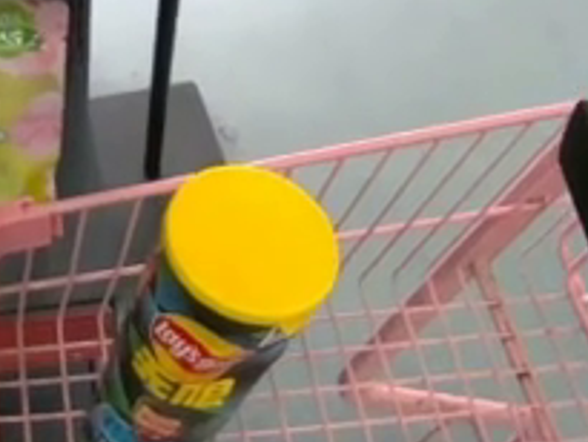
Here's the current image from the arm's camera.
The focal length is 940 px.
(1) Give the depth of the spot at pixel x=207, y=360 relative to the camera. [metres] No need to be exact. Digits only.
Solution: 0.4
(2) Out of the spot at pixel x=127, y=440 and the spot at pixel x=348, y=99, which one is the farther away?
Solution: spot at pixel x=348, y=99
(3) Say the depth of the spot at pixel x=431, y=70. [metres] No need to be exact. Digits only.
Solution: 1.6
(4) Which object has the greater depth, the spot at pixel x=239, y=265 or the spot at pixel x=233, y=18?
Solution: spot at pixel x=233, y=18
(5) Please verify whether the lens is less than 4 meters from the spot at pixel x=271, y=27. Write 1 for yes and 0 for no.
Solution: 1
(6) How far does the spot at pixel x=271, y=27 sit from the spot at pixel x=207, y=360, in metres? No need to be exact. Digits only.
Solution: 1.2
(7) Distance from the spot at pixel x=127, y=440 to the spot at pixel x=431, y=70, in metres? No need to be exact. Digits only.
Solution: 1.2
